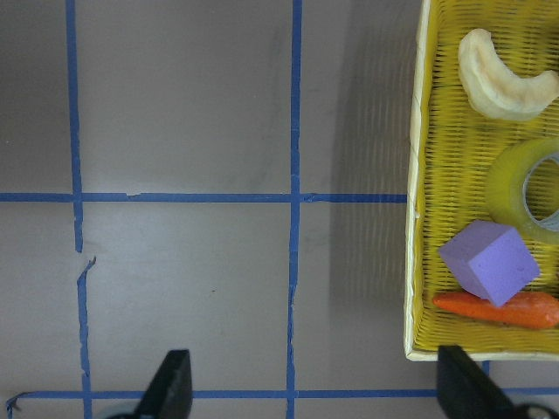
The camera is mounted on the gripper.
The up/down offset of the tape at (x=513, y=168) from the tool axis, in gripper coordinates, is 75 millimetres up.
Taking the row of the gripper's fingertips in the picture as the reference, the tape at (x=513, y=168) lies above it.
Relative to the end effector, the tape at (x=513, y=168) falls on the right.
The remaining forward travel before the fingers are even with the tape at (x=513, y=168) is 266 millimetres.
